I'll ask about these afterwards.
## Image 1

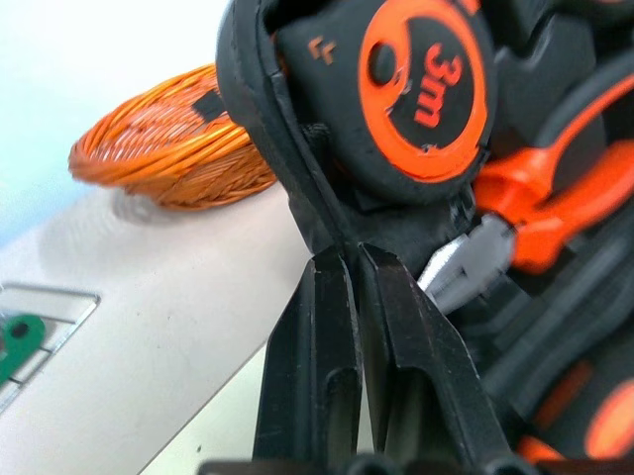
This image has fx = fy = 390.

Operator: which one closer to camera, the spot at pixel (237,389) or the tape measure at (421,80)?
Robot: The tape measure at (421,80)
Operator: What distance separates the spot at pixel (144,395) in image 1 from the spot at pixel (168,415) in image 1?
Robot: 0.021 m
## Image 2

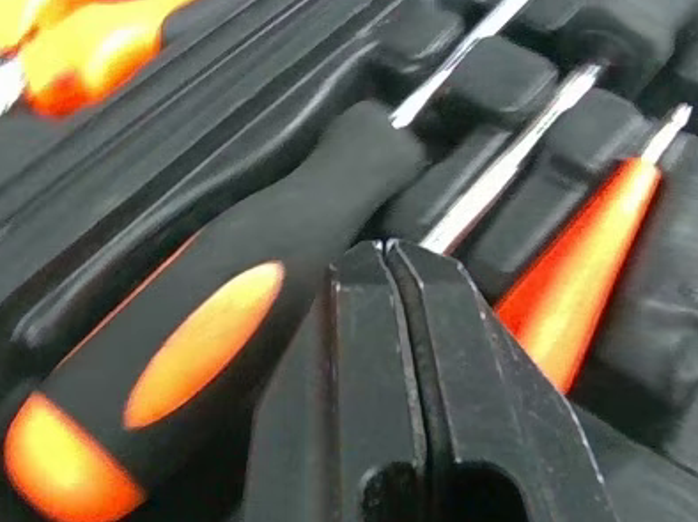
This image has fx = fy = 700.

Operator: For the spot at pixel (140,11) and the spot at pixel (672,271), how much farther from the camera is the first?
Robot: 0.023 m
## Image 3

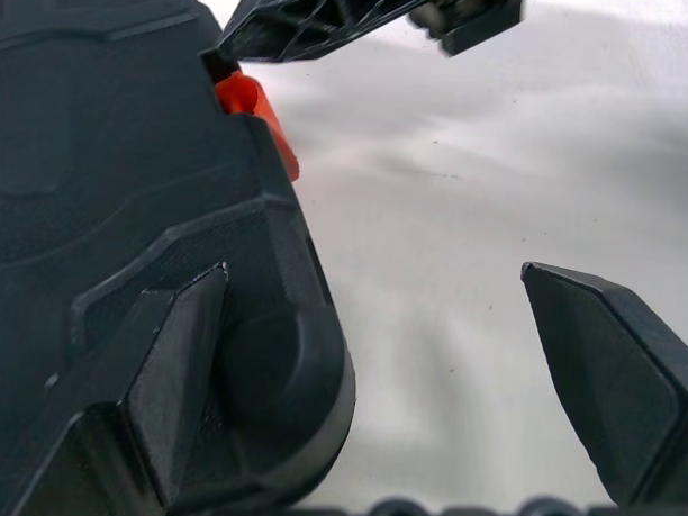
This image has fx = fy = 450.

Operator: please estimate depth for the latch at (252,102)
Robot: 0.144 m
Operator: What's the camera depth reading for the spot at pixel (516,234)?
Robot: 0.172 m
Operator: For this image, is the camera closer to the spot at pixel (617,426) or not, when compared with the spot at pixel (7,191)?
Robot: Yes
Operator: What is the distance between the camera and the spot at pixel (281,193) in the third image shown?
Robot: 0.116 m
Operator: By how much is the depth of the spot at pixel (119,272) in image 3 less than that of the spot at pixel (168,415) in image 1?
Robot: 0.069 m
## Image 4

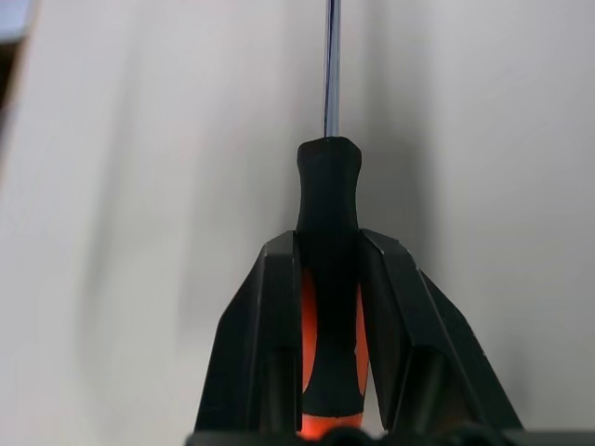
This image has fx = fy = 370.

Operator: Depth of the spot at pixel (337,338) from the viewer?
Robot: 0.088 m
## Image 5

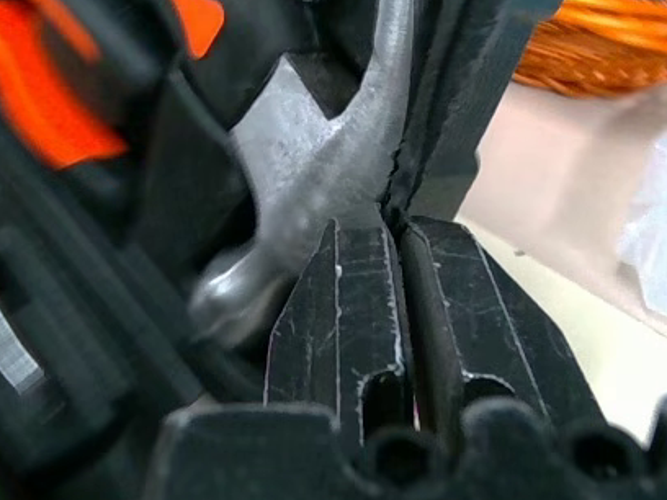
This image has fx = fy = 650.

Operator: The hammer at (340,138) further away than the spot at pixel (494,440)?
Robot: Yes
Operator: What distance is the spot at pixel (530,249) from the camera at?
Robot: 0.255 m
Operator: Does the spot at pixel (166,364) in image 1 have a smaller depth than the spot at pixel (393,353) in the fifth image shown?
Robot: No
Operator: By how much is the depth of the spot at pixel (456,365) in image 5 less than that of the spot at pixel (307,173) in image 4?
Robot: 0.035 m
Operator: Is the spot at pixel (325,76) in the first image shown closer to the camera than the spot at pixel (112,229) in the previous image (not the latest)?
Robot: Yes
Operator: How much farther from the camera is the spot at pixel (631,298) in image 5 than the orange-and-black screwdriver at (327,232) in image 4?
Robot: 0.150 m
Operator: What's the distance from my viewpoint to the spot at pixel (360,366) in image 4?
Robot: 0.088 m
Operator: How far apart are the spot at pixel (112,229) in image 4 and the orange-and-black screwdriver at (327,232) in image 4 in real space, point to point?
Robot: 0.076 m
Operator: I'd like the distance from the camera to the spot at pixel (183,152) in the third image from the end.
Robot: 0.124 m
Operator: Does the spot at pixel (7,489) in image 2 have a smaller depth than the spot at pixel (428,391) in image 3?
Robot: Yes
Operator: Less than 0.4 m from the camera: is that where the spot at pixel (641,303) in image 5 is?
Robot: Yes
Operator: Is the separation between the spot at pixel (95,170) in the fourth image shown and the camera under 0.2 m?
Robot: Yes
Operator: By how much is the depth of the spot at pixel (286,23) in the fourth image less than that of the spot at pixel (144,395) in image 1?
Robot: 0.054 m
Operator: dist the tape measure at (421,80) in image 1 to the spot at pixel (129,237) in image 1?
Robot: 0.280 m
